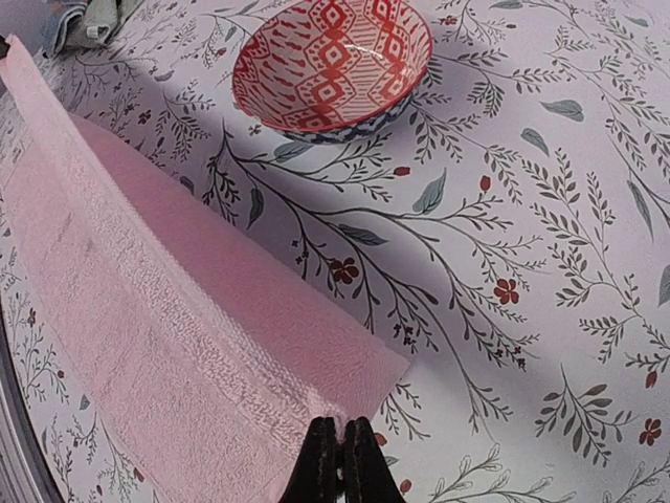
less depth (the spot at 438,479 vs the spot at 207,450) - the spot at 438,479
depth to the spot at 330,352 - 173 mm
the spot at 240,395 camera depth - 179 mm
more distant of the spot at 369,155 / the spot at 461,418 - the spot at 369,155
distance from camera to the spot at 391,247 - 197 mm
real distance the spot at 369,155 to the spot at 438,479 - 191 mm
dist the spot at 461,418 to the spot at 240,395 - 118 mm
